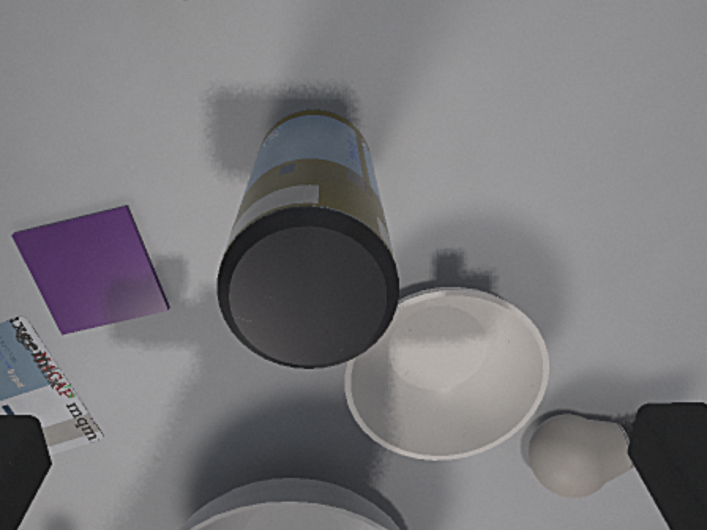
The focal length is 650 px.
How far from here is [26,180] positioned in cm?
30.4

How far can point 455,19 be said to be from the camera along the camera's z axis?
0.281 meters

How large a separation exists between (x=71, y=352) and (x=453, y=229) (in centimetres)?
21.1

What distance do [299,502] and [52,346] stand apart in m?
0.153

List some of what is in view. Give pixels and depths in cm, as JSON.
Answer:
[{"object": "can", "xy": [310, 248], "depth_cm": 17.8}, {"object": "bulb", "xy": [579, 455], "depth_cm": 33.9}, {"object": "card", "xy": [21, 382], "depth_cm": 35.1}, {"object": "tile", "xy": [92, 270], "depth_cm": 32.1}, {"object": "bowl", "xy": [448, 376], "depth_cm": 35.6}]

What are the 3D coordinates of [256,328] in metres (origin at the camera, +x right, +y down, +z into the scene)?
(-0.028, 0.019, 0.189)

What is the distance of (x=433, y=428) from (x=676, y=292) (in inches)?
5.82

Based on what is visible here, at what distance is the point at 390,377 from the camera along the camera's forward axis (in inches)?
13.87

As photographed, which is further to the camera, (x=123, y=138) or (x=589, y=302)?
(x=589, y=302)

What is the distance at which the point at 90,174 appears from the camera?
0.304 metres

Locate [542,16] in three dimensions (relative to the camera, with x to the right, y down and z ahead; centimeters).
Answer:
(8.2, -10.8, 28.2)

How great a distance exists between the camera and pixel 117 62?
0.929ft

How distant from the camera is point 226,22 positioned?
27.8cm

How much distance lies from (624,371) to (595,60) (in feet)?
0.570

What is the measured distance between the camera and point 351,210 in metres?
0.184

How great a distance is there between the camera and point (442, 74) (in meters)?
0.291

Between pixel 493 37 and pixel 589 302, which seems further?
pixel 589 302

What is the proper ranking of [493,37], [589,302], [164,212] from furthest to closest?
[589,302] → [164,212] → [493,37]
